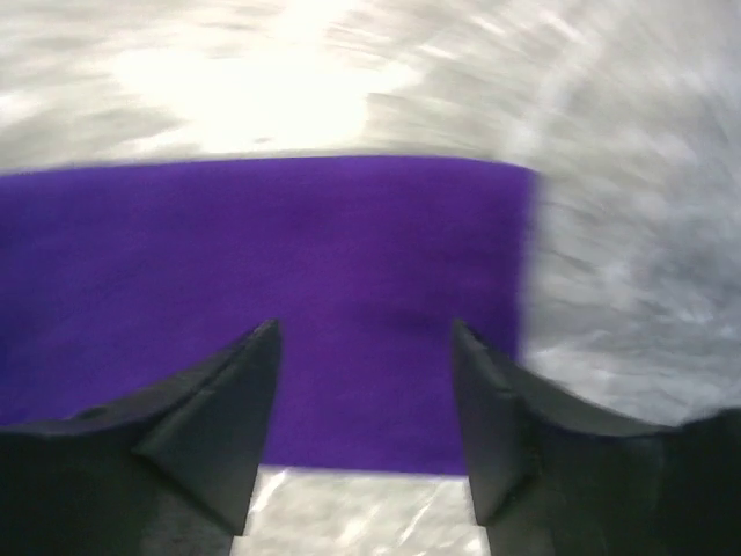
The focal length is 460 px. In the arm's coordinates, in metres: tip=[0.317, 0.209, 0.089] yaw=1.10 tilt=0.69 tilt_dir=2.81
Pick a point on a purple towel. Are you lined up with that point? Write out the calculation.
Purple towel: at (134, 269)
Where the gripper would land, going straight down: (384, 290)
Error right in the picture ≈ -0.120 m
Error up in the picture ≈ 0.009 m
Picture right, in the arm's axes = (cos(yaw), sin(yaw)) = (cos(1.10), sin(1.10)) = (0.454, 0.891)
Picture up, in the arm's axes = (-sin(yaw), cos(yaw)) = (-0.891, 0.454)
Move = error right × picture right + error up × picture up = -0.120 × (0.454, 0.891) + 0.009 × (-0.891, 0.454) = (-0.062, -0.103) m
Target = tip + move = (0.317, 0.209) + (-0.062, -0.103) = (0.255, 0.106) m
Distance to move = √((-0.062)² + (-0.103)²) = 0.120 m
Lined up (within 0.02 m)? 0.120 ≥ 0.02, so no
